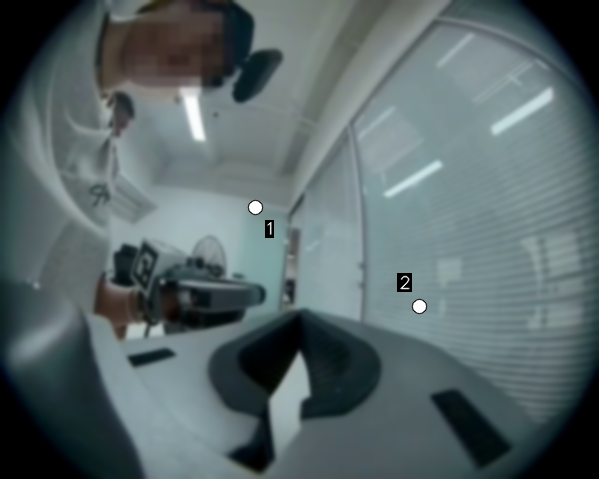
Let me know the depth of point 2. 0.38 metres
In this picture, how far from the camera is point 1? 2.42 metres
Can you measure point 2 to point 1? 2.55 metres
